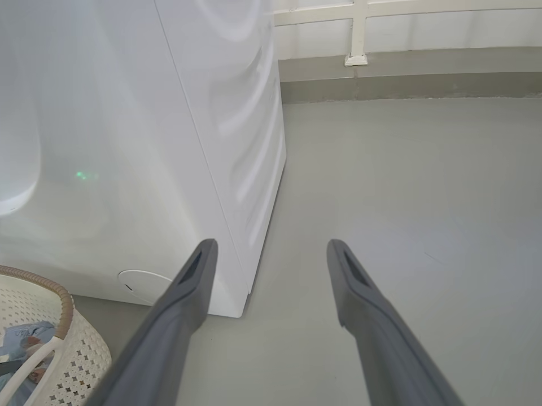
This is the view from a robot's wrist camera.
Input: What's the distance to the spot at pixel (x=65, y=20) from the camera position? Report lengths in mm. Digits only.
Output: 137
Input: What depth would a depth sensor at the camera report for the washing machine seen at (x=127, y=140)? Report lengths in mm. Digits only.
Output: 187
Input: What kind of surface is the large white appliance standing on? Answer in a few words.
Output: A smooth grey floor.
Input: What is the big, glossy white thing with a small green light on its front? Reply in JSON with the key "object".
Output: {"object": "washing machine"}
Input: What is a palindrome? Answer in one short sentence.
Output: A palindrome is a word or phrase that reads the same forwards and backwards, such as "level".
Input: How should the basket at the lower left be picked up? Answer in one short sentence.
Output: Hold it by its handle or rim and keep it level so the things inside don't fall out.
